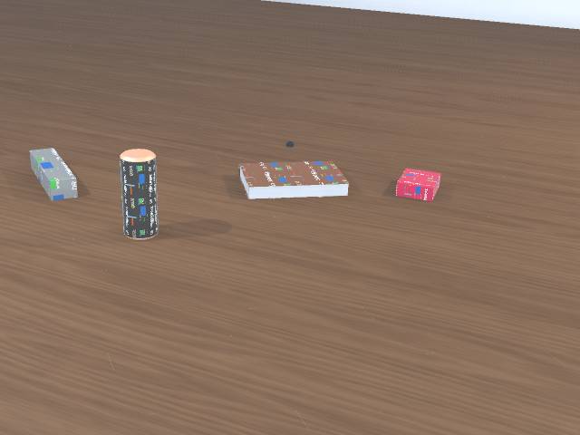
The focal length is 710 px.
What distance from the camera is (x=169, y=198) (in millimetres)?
1259

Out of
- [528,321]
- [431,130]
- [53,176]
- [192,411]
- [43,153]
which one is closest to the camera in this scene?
[192,411]

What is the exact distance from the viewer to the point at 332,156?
59.93 inches

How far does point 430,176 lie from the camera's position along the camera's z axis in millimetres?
1347

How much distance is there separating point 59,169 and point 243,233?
0.381 m

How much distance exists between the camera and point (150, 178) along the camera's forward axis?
1063 mm

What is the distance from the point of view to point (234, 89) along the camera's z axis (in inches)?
81.19

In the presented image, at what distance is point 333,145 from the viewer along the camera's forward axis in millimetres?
1595

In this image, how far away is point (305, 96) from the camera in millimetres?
2017

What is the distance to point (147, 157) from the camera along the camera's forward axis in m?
1.050

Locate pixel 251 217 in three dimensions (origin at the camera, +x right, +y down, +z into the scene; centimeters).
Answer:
(-6.5, 0.1, 119.5)

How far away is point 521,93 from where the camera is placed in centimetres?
216.9

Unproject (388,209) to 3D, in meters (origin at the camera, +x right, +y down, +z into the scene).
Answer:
(0.175, -0.014, 1.255)

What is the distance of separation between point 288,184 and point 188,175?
0.218 m

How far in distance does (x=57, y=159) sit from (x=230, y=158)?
351 millimetres

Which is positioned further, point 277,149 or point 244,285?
point 277,149

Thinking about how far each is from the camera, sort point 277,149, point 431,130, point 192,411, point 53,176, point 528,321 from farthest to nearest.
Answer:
1. point 431,130
2. point 277,149
3. point 53,176
4. point 528,321
5. point 192,411

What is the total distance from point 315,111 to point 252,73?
18.81 inches

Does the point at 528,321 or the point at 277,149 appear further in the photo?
the point at 277,149

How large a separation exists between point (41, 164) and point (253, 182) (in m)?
0.388

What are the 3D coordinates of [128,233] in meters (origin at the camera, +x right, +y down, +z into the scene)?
(-0.250, 0.025, 1.092)

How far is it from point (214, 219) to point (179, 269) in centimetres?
18.6
